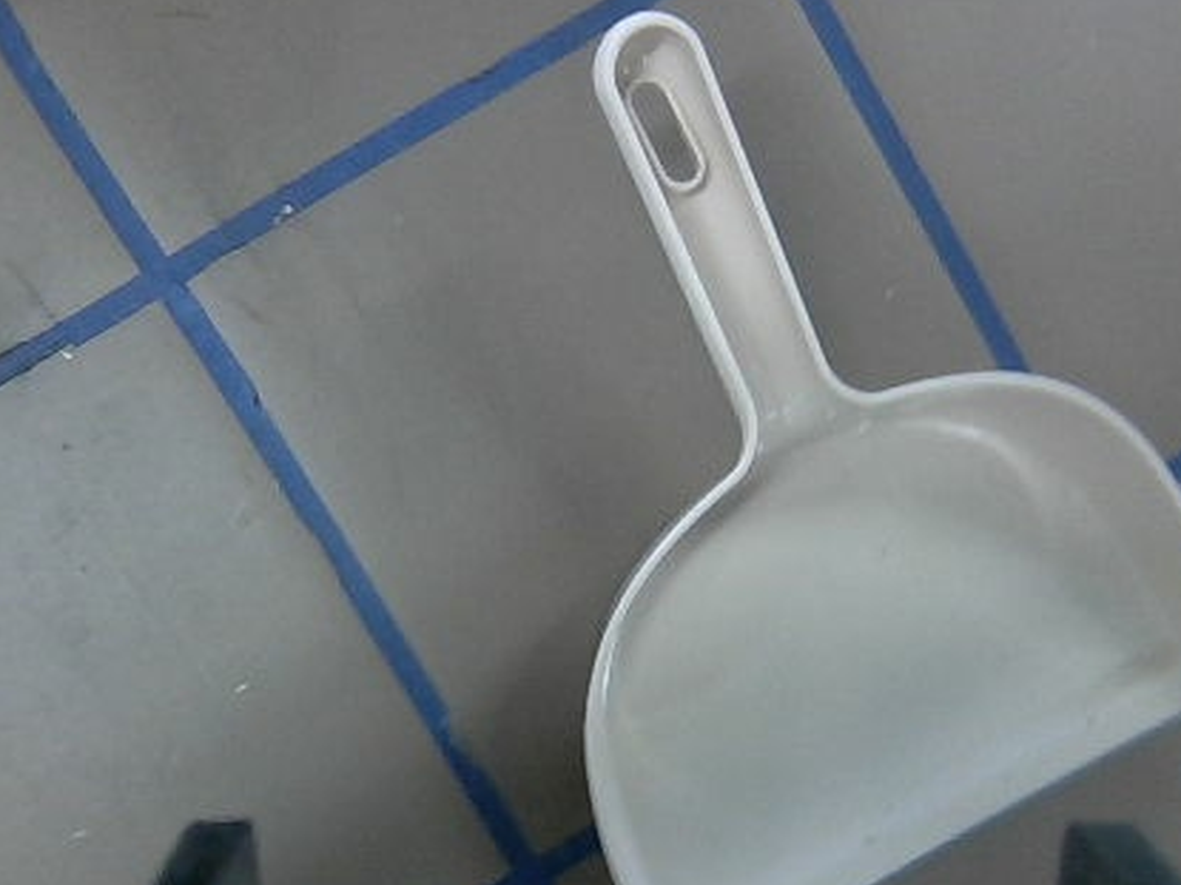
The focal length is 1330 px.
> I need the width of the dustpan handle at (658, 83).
Approx. 35 millimeters
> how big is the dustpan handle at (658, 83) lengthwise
Approx. 143 millimeters
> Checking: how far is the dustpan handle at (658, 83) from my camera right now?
Approx. 432 millimeters
